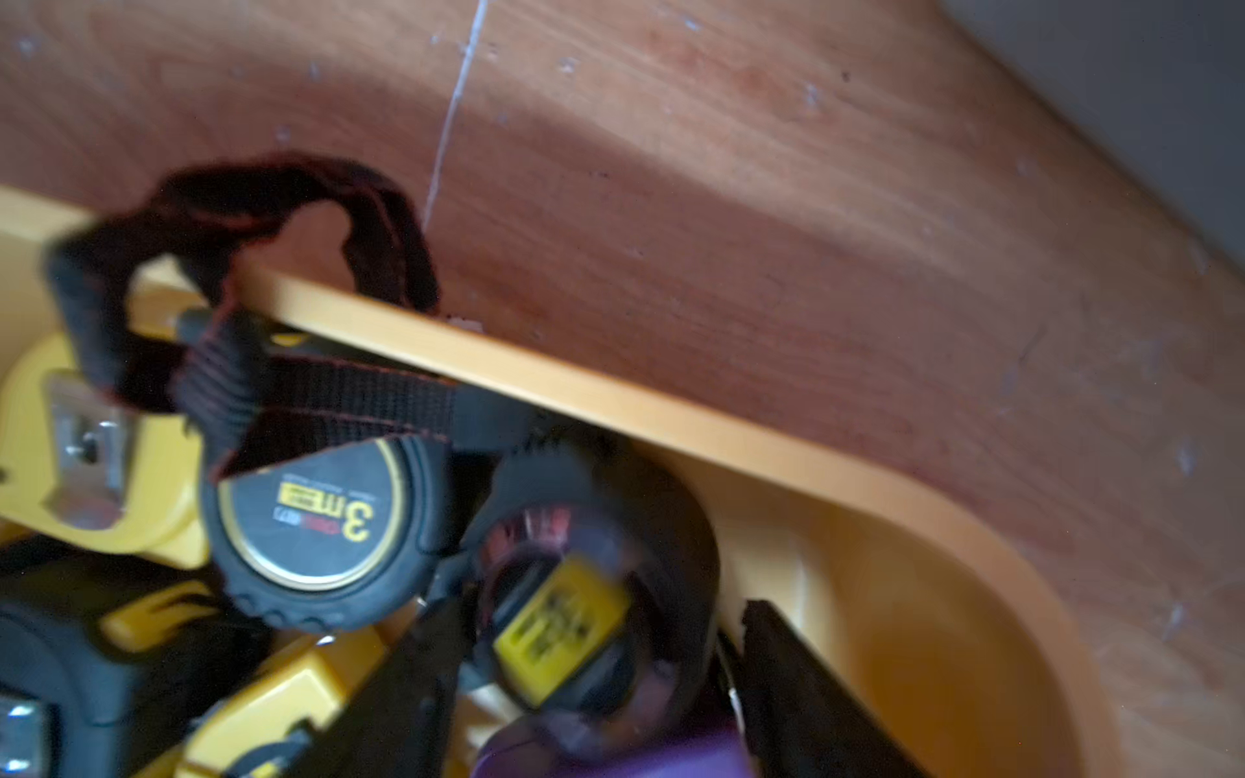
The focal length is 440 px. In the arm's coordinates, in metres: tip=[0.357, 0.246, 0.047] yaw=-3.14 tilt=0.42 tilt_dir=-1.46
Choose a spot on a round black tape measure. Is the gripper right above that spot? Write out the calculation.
Round black tape measure: pixel (331, 539)
Spot straight below the gripper: (612, 628)
Gap right in the image ≈ -0.067 m
Gap up in the image ≈ 0.014 m
Image right, in the arm's axes = (cos(yaw), sin(yaw)) = (cos(-3.14), sin(-3.14)) = (-1.000, -0.002)
Image up, in the arm's axes = (-sin(yaw), cos(yaw)) = (0.002, -1.000)
Move = gap right · image right + gap up · image up = -0.067 · (-1.000, -0.002) + 0.014 · (0.002, -1.000) = (0.067, -0.014) m
Target = tip + move = (0.357, 0.246) + (0.067, -0.014) = (0.424, 0.232) m
Distance to move = √(0.067² + (-0.014)²) = 0.068 m
Lined up (within 0.02 m)? 0.068 ≥ 0.02, so no
